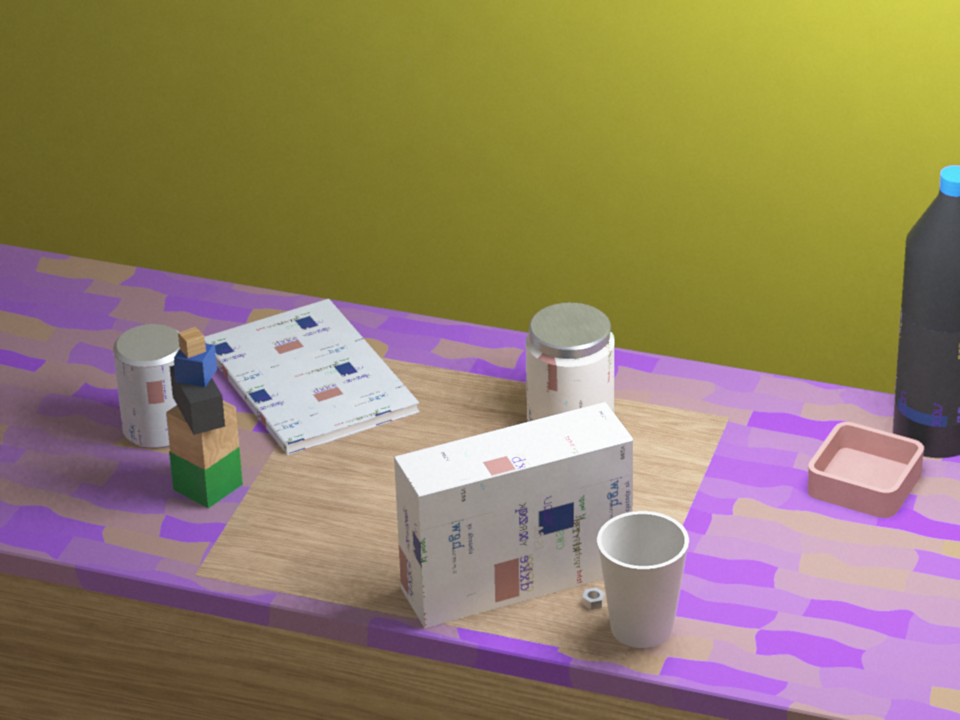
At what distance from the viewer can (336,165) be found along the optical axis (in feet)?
11.312

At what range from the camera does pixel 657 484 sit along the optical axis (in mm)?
2960

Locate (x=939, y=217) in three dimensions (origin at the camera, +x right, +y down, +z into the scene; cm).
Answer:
(44.5, -13.8, 285.0)

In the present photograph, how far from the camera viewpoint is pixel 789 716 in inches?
105.87

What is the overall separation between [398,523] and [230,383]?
405 millimetres

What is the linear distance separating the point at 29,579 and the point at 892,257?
4.205ft

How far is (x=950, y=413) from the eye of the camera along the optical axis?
2.952 metres

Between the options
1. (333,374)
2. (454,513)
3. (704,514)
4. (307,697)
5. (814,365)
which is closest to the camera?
(454,513)

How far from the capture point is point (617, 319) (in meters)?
3.443

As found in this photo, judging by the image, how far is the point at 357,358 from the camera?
3131mm

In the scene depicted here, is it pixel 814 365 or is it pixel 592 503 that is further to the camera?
pixel 814 365

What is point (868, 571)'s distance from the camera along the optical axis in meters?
2.841

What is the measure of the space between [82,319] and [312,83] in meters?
0.402

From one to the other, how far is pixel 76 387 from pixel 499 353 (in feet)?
1.481

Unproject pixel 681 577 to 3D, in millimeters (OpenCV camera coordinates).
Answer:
(187, 202, 2729)

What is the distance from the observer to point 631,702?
144.01 inches

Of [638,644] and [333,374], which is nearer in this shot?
[638,644]
